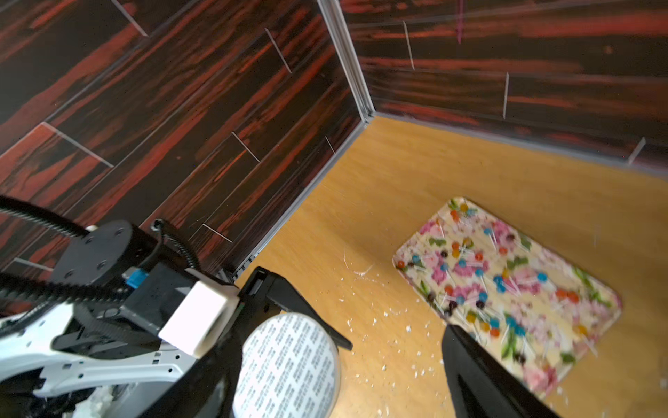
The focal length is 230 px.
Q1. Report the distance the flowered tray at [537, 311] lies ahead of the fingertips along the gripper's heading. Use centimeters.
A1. 21.1 centimetres in the pointing direction.

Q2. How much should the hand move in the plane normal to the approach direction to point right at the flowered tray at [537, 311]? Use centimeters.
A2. The in-plane displacement from the gripper axis to the flowered tray at [537, 311] amounts to 32.2 centimetres to the right and 22.4 centimetres down.

